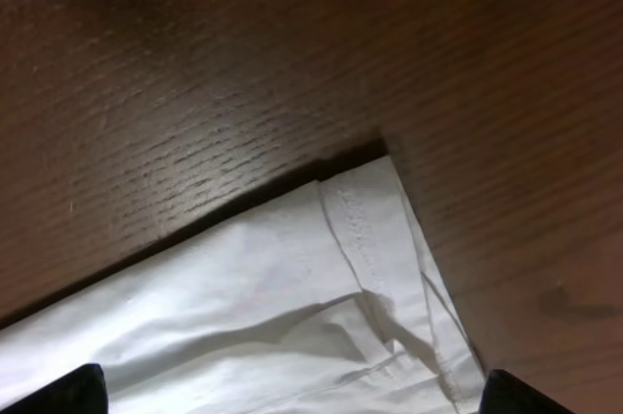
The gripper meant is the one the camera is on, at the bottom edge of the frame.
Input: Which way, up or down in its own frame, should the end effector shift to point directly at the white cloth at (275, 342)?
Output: down
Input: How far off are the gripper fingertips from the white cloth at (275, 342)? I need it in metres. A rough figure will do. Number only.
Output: 0.11
